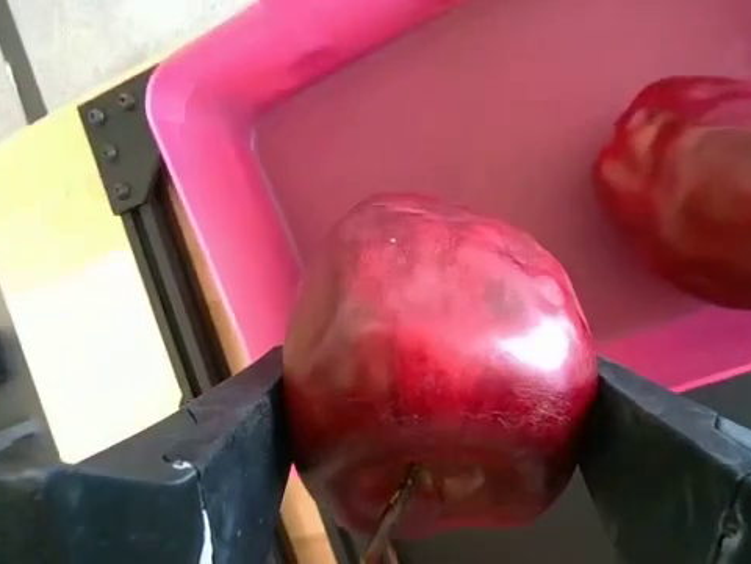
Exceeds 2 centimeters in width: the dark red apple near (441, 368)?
yes
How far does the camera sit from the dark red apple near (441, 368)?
~8 centimeters
